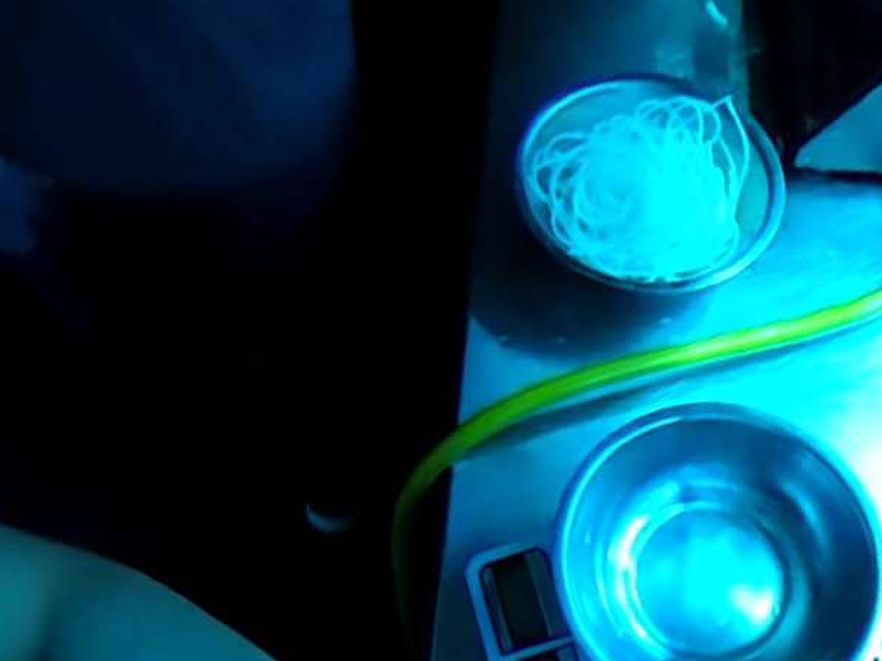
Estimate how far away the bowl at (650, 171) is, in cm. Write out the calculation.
Edges: (516, 184), (786, 184)
True size ≈ 20.2 cm
Size in pixels = 786 - 516 = 270 px
Focal length ≈ 1000 px
Depth = focal length · true size / size in pixels = 1000 · 20.2 / 270 = 74.8 cm
